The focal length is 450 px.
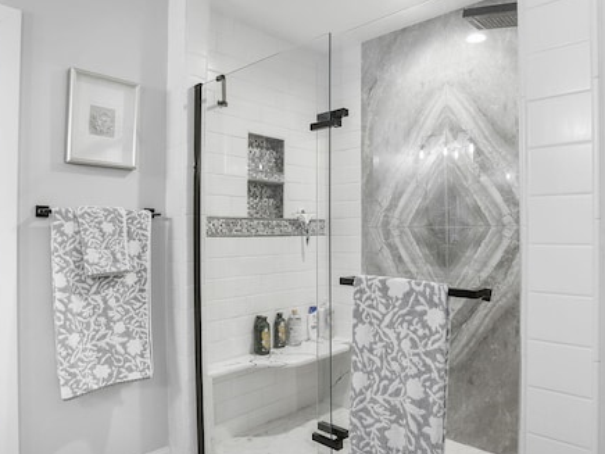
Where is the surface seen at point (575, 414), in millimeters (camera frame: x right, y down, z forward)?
(637, 437, 1005)

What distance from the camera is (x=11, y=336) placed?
1866 millimetres

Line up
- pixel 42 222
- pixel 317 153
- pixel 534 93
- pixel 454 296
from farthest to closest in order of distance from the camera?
pixel 42 222, pixel 317 153, pixel 454 296, pixel 534 93

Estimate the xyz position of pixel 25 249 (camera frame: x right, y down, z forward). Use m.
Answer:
(-1.13, 0.09, 1.92)

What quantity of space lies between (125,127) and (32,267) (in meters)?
0.74

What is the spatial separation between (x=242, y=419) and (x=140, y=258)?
861 millimetres

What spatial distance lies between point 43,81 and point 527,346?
207cm

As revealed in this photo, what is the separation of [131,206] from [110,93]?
20.7 inches

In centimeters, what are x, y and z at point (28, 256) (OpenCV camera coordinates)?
(-112, 12, 193)

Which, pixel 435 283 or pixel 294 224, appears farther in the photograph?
pixel 294 224

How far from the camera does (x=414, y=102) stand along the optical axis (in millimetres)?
1399

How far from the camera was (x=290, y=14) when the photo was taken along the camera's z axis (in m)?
2.50

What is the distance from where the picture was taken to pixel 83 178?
2075 millimetres

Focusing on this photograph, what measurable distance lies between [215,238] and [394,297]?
1063 mm

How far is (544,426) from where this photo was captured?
1.05m

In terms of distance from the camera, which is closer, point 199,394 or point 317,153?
point 317,153

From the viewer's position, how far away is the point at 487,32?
4.08 feet

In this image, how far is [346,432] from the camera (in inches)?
60.0

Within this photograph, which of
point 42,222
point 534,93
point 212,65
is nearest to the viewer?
point 534,93

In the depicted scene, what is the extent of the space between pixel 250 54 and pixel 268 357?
171 cm

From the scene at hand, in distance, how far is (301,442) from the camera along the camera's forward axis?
1.77m

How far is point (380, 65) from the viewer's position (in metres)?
1.48
